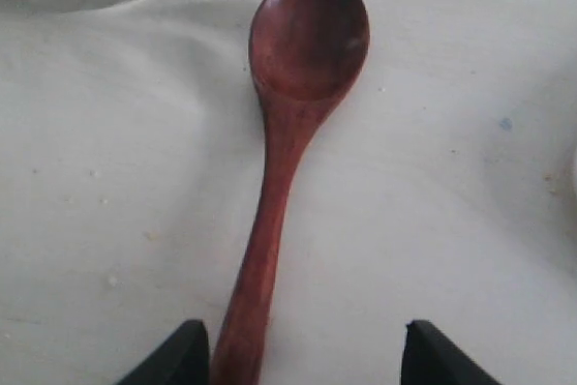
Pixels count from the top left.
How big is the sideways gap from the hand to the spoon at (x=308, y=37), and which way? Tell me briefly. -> 1 millimetre right, approximately.
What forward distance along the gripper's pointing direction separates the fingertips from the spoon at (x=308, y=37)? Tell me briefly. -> 95 millimetres more.
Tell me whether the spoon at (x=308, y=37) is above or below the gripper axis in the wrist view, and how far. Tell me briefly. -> Target offset 69 millimetres up.
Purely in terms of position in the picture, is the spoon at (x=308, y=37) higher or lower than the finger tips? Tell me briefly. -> The spoon at (x=308, y=37) is higher in the picture.
